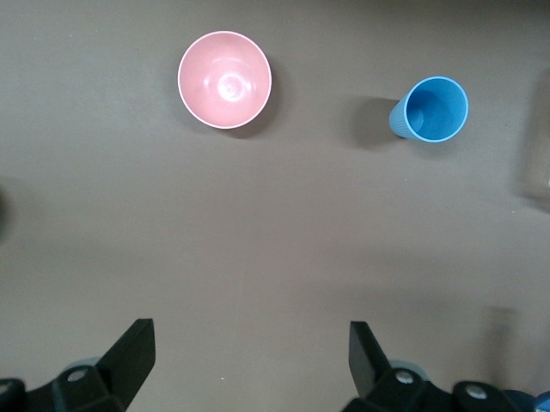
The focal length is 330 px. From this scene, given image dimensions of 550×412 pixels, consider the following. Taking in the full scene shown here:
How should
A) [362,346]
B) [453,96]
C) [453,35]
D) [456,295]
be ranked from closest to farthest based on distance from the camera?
[362,346] < [453,96] < [453,35] < [456,295]

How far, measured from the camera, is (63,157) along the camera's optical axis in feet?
1.801

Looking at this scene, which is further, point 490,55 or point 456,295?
point 456,295

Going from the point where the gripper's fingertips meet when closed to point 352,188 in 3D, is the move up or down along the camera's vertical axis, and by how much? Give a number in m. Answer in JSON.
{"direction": "up", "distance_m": 0.091}

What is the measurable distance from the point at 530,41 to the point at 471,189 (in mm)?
241

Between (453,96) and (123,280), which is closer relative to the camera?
(453,96)

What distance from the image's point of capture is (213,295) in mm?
576

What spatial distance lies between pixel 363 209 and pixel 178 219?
310 millimetres

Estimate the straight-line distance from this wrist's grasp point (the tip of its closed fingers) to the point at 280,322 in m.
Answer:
0.441

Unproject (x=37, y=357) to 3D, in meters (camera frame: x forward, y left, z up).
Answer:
(0.599, 0.436, -0.273)

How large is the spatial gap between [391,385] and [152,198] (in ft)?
1.708

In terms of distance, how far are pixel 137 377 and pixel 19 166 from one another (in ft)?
1.905

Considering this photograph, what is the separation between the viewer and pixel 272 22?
514 millimetres

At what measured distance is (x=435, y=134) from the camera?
1.563ft

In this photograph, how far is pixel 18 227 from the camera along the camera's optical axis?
56.6 cm

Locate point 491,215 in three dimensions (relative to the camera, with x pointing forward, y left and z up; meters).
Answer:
(0.549, -0.358, -0.014)

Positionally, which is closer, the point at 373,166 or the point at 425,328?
the point at 373,166

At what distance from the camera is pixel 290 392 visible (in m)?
0.600

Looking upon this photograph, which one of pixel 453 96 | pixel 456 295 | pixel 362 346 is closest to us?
pixel 362 346

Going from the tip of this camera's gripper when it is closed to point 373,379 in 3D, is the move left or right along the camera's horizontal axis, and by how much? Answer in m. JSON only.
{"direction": "right", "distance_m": 0.044}

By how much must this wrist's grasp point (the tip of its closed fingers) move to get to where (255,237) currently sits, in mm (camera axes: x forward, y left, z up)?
(397, 25, 9)

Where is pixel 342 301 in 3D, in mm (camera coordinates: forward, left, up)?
(574, -113, -163)

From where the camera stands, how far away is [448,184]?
54.4 centimetres

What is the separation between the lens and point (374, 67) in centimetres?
52.1

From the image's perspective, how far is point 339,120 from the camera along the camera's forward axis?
0.533 m

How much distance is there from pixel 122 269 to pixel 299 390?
1.255 feet

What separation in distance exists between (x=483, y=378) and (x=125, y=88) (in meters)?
0.791
